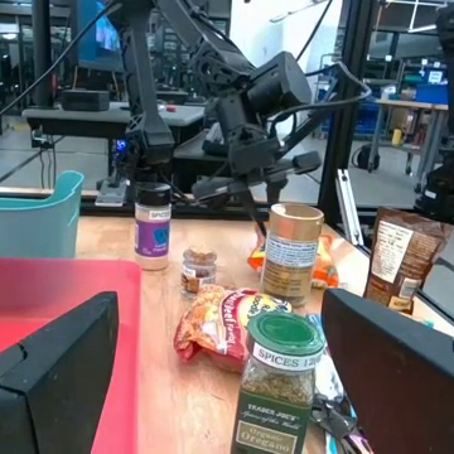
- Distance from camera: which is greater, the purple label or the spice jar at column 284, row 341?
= purple label
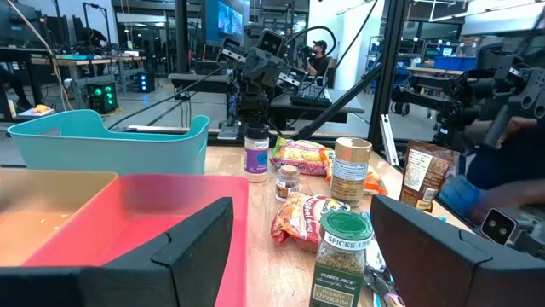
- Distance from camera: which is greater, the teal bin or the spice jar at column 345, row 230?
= teal bin
